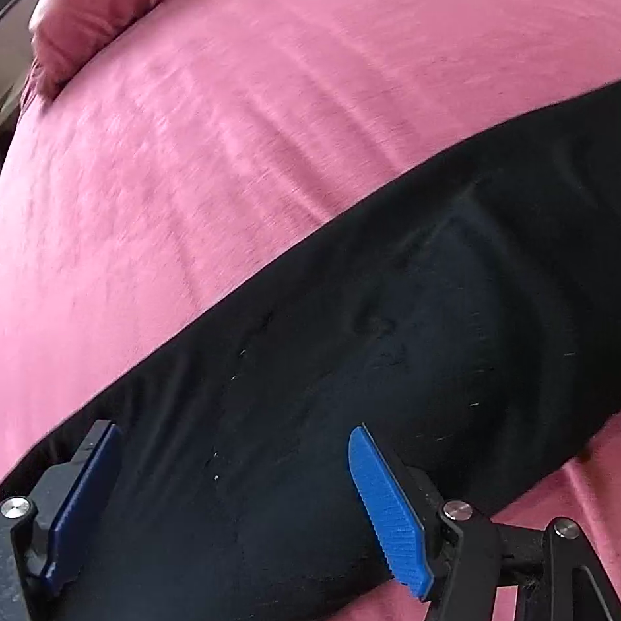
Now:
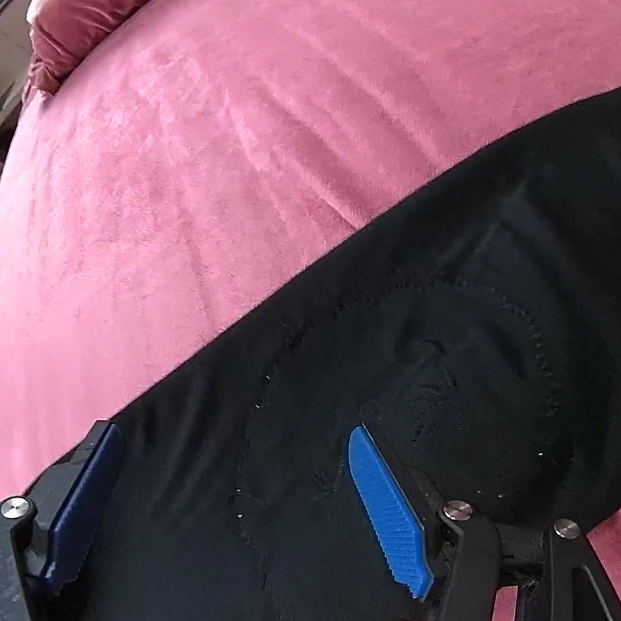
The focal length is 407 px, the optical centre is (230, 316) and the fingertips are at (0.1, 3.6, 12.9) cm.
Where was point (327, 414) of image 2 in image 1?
[293, 383]
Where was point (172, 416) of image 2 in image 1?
[158, 391]
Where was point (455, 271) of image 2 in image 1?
[408, 259]
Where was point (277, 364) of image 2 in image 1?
[250, 342]
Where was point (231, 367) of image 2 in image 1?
[210, 347]
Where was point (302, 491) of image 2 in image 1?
[270, 453]
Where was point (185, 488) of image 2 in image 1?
[165, 456]
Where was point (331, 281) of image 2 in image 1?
[299, 269]
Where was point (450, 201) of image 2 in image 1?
[405, 199]
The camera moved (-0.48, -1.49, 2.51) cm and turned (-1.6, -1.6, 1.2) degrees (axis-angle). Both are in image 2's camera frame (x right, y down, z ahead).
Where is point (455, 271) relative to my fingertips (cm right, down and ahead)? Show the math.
Match in image 1: (408, 259)
Lens distortion: too large to triangulate
Depth by eye ≈ 14.4 cm
Right of the camera ≈ 9.0 cm
Down from the camera ≈ -1.8 cm
Offset = (right, down, depth) − fingertips = (9.0, -1.8, 14.4) − (0.1, 3.6, 12.9) = (8.9, -5.4, 1.5) cm
Between the fingers? no
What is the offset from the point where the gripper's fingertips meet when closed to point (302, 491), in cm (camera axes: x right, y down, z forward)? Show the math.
Match in image 1: (270, 453)
Lens distortion: too large to triangulate
Depth by eye ≈ 15.1 cm
Right of the camera ≈ 2.9 cm
Down from the camera ≈ 7.0 cm
Offset = (right, down, depth) − fingertips = (2.9, 7.0, 15.1) − (0.1, 3.6, 12.9) = (2.8, 3.4, 2.2) cm
Between the fingers? no
